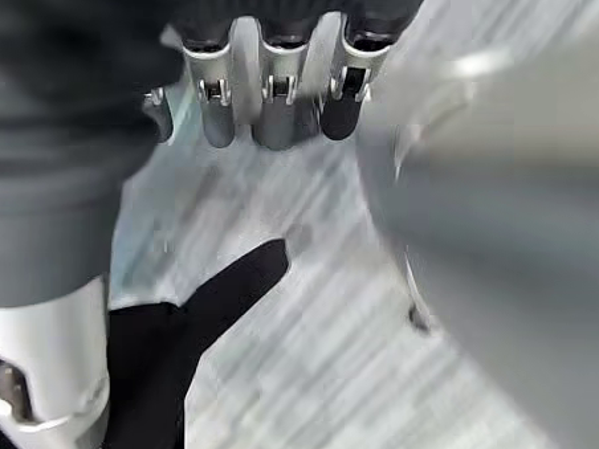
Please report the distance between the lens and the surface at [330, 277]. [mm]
That's 659 mm.
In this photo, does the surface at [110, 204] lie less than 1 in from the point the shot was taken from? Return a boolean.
false
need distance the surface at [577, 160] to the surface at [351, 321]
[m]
0.582 m or so.
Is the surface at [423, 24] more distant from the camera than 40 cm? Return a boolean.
true
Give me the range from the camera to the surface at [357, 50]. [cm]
Around 14.3 cm.
